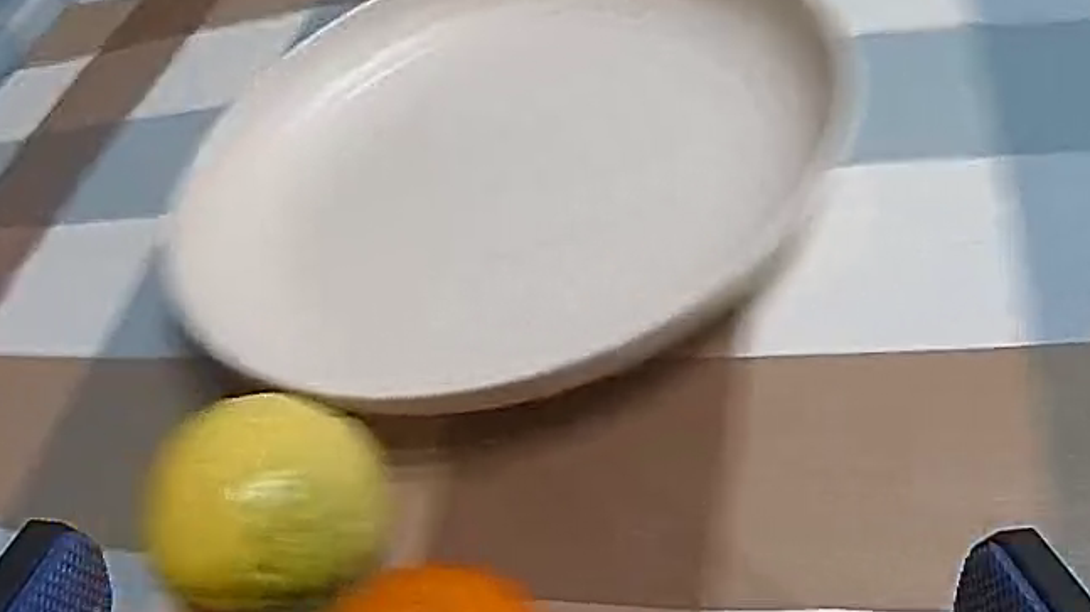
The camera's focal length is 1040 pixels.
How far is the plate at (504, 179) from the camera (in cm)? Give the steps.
Real size: about 19.1 cm
Edge pixels: (170, 298), (844, 57)
Size in the image = sqrt((844 - 170)^2 + (298 - 57)^2) = 716 px
Distance from the camera = focal length * real size / size in the image = 1040 * 19.1 / 716 = 27.7 cm
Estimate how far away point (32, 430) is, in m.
0.284
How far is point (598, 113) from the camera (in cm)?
30.7
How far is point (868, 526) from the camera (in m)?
0.191
